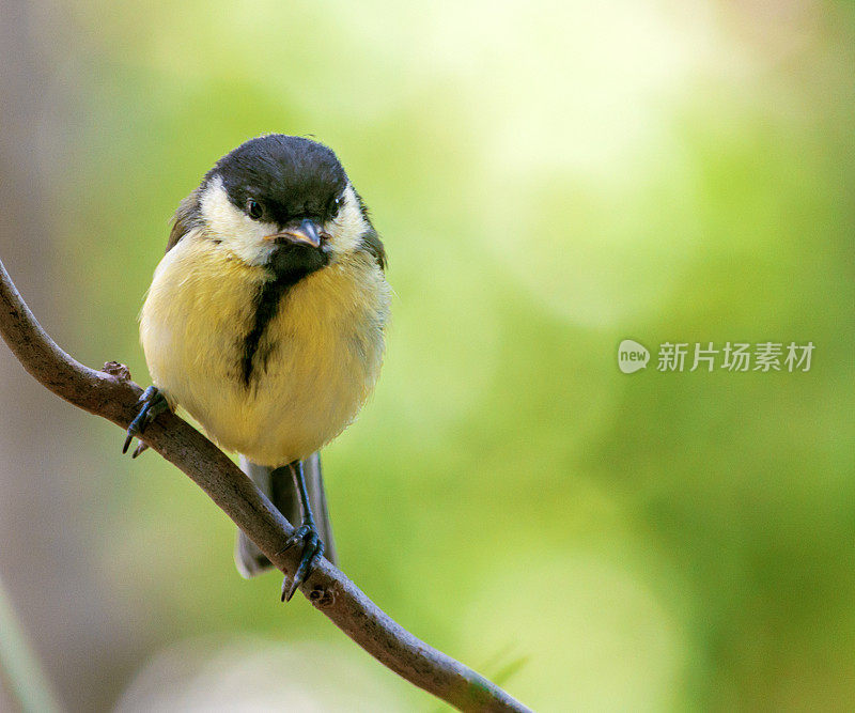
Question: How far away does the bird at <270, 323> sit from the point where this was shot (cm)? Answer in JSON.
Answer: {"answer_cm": 27.9}

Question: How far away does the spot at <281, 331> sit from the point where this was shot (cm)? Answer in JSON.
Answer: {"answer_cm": 28.0}

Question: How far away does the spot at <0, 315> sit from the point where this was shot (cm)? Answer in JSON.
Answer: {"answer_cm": 24.6}

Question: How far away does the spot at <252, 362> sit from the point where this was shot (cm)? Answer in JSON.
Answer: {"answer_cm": 28.3}

